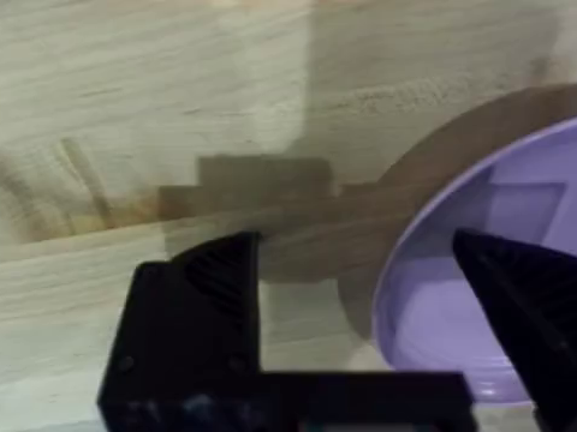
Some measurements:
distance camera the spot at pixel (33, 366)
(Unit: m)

Approximately 0.237 m.

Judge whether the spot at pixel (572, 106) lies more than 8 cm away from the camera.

Yes.

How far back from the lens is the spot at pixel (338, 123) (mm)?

Approximately 181 mm.

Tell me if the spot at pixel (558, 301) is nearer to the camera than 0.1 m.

No.

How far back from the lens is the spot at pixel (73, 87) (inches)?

Approximately 6.3 in.

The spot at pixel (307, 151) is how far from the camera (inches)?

Approximately 7.3 in.

